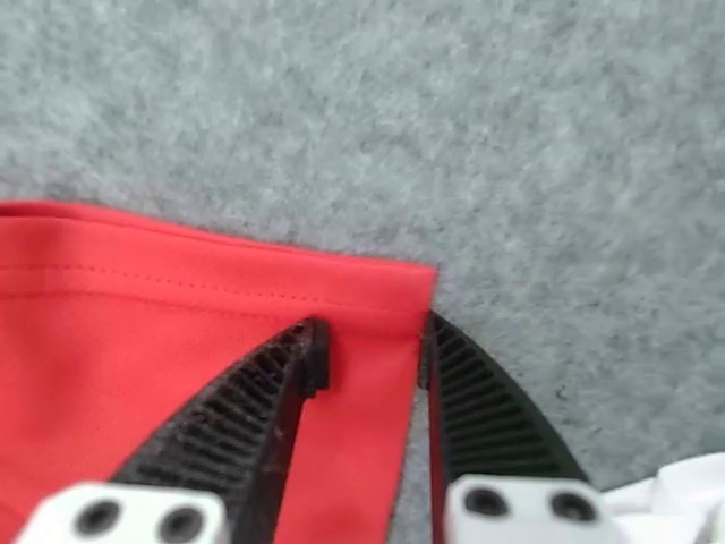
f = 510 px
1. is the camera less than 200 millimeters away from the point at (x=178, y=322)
yes
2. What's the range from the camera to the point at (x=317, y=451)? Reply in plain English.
Relative to the camera, the point at (x=317, y=451) sits at a depth of 132 millimeters.
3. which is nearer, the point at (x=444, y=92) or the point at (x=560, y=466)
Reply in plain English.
Weighing the point at (x=444, y=92) against the point at (x=560, y=466) for camera distance, the nearer is the point at (x=560, y=466).
